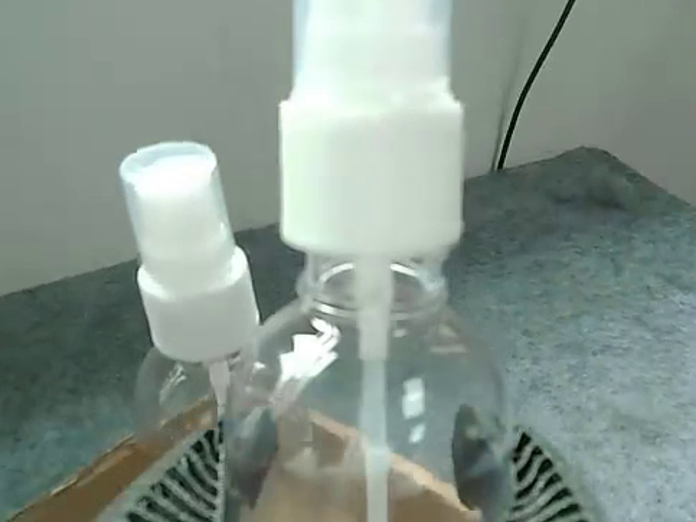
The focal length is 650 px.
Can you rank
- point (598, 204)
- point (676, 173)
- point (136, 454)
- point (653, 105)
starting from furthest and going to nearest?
point (676, 173)
point (653, 105)
point (598, 204)
point (136, 454)

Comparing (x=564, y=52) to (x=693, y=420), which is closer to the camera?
(x=693, y=420)

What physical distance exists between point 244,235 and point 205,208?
0.262 m

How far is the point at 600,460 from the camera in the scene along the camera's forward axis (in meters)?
0.237

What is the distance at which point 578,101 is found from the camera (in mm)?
445

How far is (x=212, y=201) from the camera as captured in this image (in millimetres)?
123

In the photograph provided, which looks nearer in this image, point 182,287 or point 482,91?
point 182,287

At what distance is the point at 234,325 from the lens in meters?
0.135

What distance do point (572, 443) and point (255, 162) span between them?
22.3 cm

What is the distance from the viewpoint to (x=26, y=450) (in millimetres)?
251

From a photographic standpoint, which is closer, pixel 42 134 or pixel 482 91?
pixel 42 134

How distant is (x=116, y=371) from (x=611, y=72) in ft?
1.197

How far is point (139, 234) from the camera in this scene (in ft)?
0.408

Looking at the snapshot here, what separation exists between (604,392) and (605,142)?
0.266m

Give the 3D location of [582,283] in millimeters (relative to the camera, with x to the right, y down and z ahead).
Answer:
(121, 12, 332)

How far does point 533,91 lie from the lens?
0.425m

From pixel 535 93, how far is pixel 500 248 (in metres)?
0.126

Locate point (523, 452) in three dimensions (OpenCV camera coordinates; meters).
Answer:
(0.029, 0.032, 0.106)

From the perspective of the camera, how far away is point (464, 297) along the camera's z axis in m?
0.324

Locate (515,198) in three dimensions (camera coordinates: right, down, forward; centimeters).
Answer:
(10.6, -4.0, 41.2)

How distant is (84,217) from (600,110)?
0.343m

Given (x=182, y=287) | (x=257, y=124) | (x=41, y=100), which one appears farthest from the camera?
(x=257, y=124)

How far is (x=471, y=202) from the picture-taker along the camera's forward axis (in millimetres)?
409
